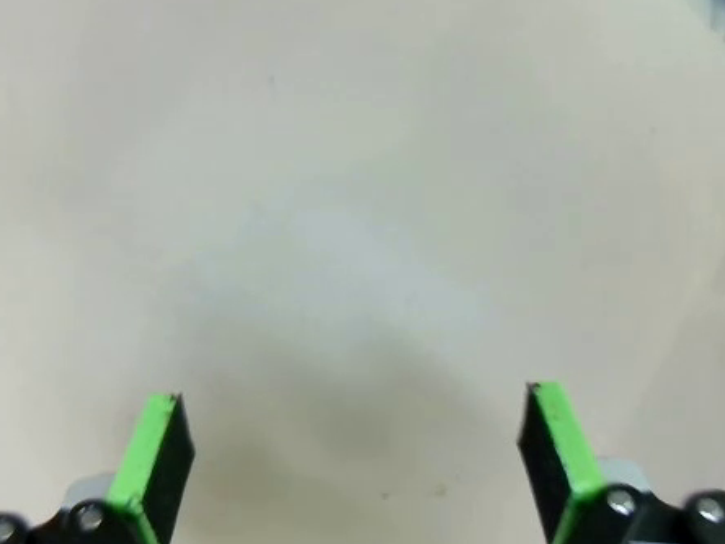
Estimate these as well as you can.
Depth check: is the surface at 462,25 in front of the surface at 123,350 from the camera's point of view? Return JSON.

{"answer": false}

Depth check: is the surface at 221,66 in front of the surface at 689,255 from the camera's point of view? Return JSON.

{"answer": true}

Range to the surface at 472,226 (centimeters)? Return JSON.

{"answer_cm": 26.7}

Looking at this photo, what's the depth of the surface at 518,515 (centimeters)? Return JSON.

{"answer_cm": 26.3}

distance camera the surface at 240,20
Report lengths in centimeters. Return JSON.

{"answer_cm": 25.3}

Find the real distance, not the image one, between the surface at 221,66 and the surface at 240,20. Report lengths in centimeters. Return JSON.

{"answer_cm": 2.5}

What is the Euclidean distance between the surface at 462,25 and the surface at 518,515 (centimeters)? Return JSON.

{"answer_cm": 23.8}

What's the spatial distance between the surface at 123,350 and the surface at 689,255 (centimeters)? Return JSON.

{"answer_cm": 28.6}

